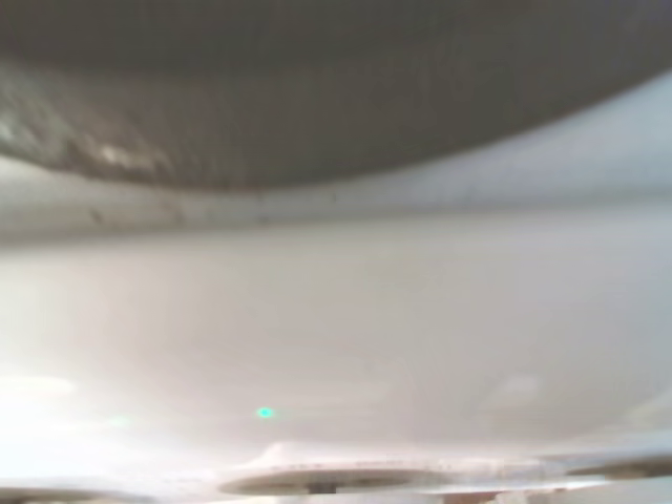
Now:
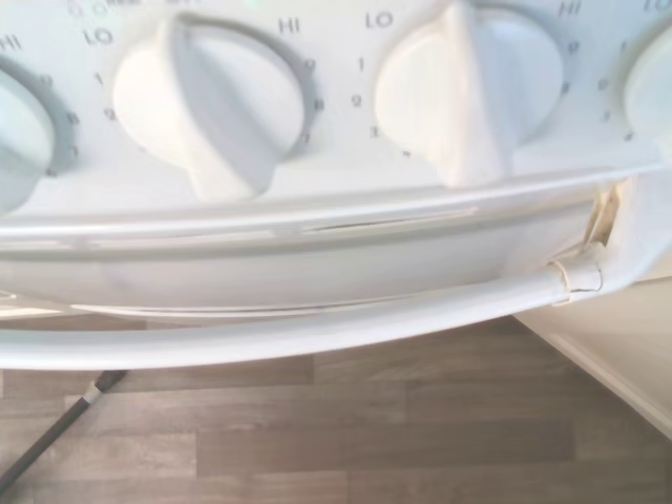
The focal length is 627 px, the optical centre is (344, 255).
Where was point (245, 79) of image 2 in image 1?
out of view
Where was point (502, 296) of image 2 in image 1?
out of view
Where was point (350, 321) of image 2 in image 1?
out of view
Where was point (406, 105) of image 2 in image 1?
out of view
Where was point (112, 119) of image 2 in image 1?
out of view
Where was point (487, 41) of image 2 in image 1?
out of view
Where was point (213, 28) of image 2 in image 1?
out of view
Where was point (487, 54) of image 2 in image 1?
out of view
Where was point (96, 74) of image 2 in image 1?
out of view
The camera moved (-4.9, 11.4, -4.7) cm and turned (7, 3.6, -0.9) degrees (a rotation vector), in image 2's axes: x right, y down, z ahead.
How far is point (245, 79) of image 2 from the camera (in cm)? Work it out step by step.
In image 1: out of view, so can't triangulate
Estimated depth ≈ 15.7 cm
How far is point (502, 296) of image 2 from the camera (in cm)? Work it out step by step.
In image 1: out of view, so can't triangulate
Estimated depth ≈ 24.9 cm
